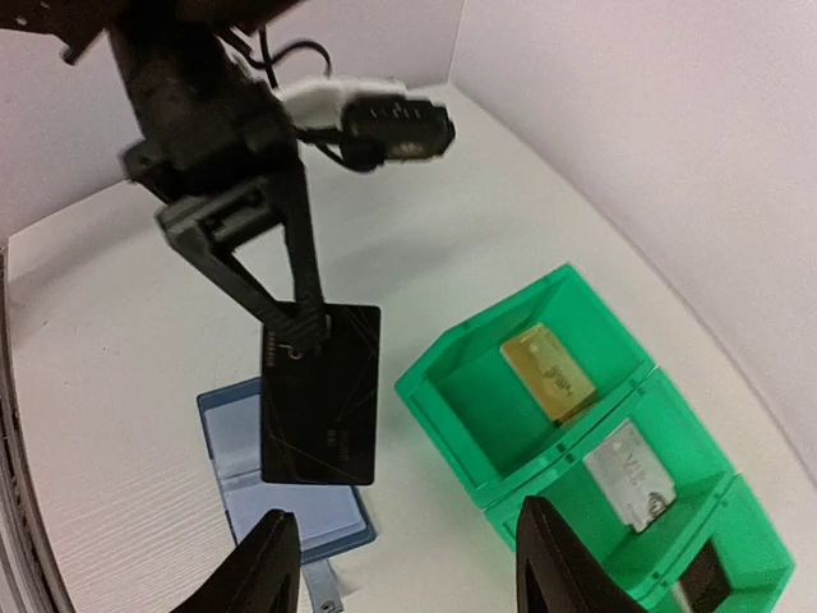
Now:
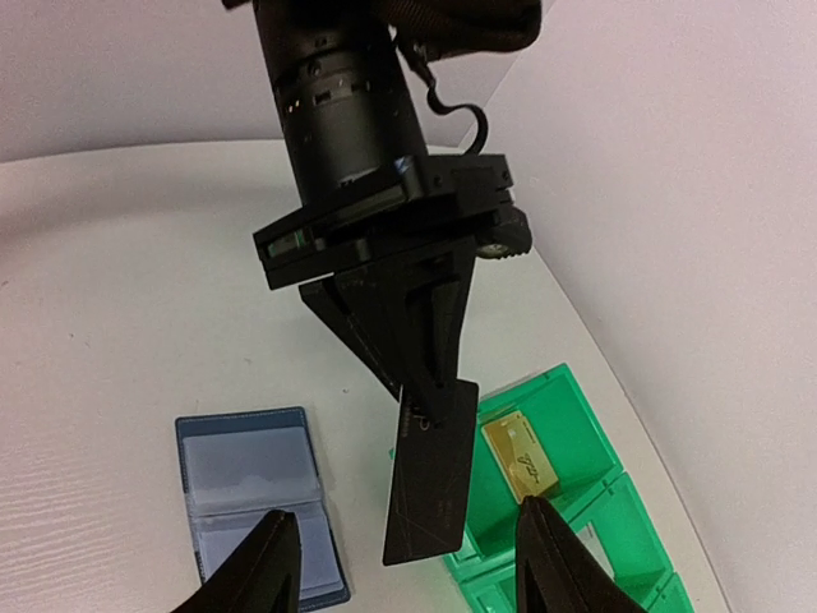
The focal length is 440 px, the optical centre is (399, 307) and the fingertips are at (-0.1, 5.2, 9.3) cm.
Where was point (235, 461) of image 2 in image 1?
[253, 422]
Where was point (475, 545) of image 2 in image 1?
[496, 474]
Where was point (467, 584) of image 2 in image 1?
[493, 509]
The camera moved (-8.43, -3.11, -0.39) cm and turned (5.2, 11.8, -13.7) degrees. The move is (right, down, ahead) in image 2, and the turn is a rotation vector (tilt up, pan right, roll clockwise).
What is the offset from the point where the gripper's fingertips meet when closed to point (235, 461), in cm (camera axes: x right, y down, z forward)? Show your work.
Same point in image 1: (253, 422)
Lens distortion: large, but it has little effect on this depth
Without the rotation = (253, 422) rotated by (-5.2, -11.8, 13.7) degrees = (106, 425)
Parallax in x = 106 − 235 = -129 px
Pixels from centre = 106 − 399 = -293 px
Depth = (focal length × move right − pixels from centre × move ahead) ÷ parallax = (440 × (-8.43) − (-293) × (-0.39)) ÷ (-129) = (-3709.2 − 114.27) ÷ (-129) = -3823.47 ÷ (-129) = 29.6 cm
Right of the camera ≈ -12.1 cm
Down from the camera ≈ 11.4 cm
From the fingertips = (right, down, depth) − fingertips = (-12.1, 11.4, 29.6) − (-0.1, 5.2, 9.3) = (-12.0, 6.2, 20.3) cm
Would the fingertips close on that exact spot? no
